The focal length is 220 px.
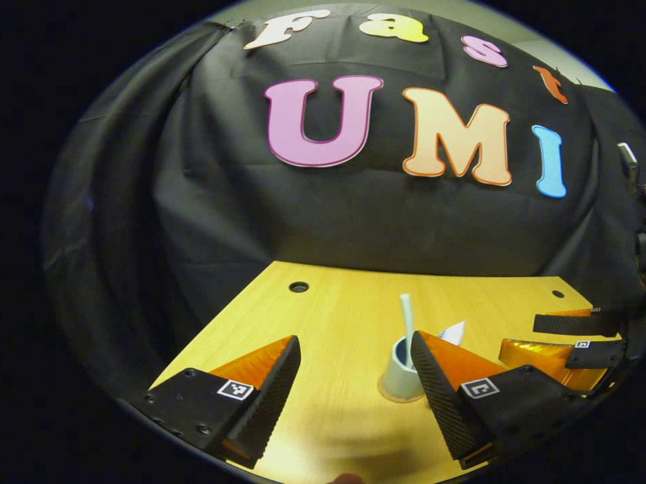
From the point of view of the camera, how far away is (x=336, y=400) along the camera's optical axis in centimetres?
22.3

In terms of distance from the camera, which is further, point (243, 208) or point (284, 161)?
point (243, 208)

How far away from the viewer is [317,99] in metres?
0.46

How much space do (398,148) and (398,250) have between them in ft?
1.06

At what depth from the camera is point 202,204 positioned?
23.13 inches

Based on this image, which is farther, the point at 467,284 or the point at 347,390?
the point at 467,284

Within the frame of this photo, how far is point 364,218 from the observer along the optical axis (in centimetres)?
57.5

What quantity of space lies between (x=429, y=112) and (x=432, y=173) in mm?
193

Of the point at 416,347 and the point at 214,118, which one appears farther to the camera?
the point at 214,118

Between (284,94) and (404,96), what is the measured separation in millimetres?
323

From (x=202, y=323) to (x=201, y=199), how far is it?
0.55m

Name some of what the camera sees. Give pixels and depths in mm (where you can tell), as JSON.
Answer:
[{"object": "toothpaste", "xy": [453, 330]}, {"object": "toothbrush", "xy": [407, 323]}, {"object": "cup", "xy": [400, 376], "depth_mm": 193}]

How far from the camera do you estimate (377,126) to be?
461 mm

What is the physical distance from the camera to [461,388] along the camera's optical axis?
2.24 inches

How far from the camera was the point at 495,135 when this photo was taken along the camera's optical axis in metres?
0.37

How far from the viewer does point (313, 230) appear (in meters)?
0.62

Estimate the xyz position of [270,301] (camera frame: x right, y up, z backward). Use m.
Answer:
(-0.126, -0.156, -0.478)

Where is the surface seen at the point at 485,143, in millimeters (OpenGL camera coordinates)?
(417, 310, -395)
